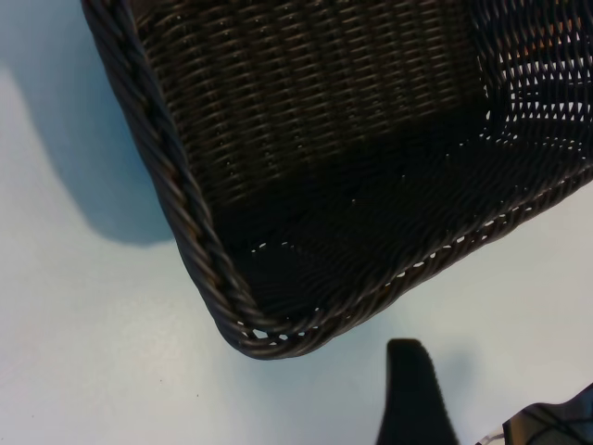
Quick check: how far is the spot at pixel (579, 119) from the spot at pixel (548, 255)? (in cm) Best guess: 15.8 cm.
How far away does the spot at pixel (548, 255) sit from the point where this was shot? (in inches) The depth is 17.9 in.
